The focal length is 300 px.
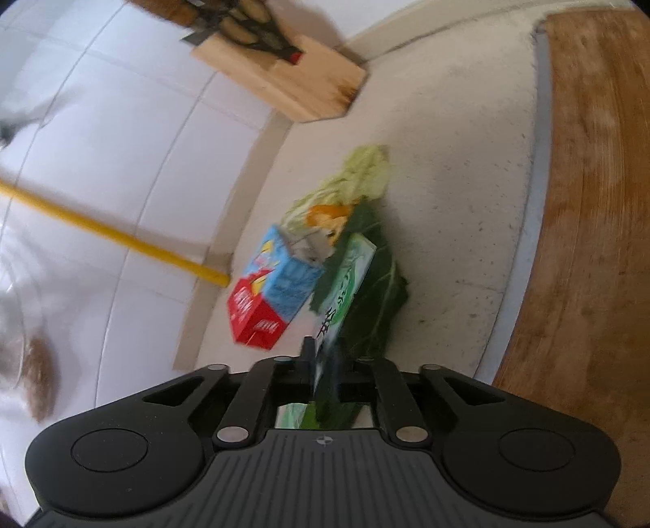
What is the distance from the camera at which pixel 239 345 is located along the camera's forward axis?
357 millimetres

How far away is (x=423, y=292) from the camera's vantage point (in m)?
0.175

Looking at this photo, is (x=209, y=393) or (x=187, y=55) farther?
(x=187, y=55)

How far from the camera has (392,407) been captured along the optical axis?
0.216 feet

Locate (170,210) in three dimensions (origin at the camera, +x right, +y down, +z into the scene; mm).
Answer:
(-259, -104, 438)

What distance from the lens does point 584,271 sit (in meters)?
0.086

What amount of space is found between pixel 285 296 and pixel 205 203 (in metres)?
0.297

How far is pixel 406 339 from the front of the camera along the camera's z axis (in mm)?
173

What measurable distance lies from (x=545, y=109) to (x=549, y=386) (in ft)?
0.512

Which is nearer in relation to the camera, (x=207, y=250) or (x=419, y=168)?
(x=419, y=168)

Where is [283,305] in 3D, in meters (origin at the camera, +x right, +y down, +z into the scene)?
(-0.041, 0.028, 0.268)

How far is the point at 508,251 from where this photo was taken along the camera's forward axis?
0.450 ft

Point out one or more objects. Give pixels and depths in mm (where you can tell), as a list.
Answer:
- pale cabbage-like leaf (362, 175): 249 mm
- dark green leaf (366, 293)

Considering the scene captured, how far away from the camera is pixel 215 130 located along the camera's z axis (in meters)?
0.447

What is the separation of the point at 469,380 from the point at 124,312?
519 millimetres

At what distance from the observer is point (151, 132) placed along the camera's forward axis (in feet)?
1.283

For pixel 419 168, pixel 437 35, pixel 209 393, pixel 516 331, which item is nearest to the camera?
pixel 209 393

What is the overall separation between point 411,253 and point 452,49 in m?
0.220
